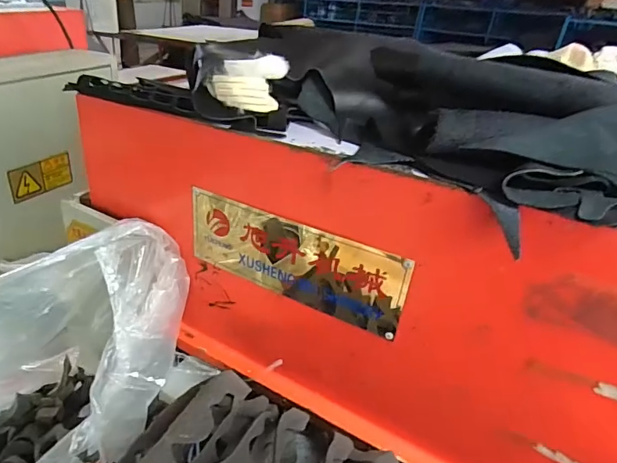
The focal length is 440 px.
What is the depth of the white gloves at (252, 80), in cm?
52.2
